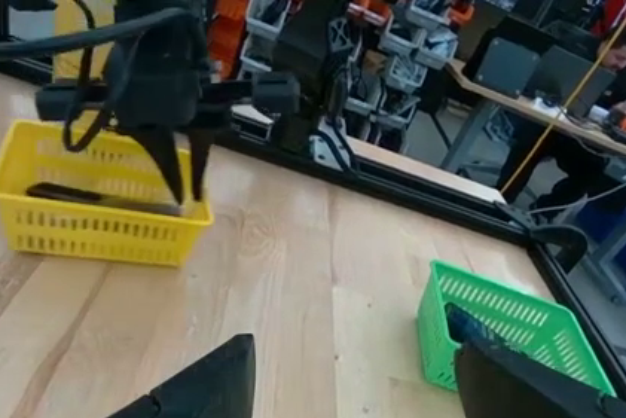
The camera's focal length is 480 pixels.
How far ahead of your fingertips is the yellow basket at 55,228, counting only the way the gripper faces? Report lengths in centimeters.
23.6 centimeters
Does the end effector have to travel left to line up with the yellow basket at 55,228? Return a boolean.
True
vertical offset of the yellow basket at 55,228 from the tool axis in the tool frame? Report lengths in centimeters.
Down by 3.7 centimeters
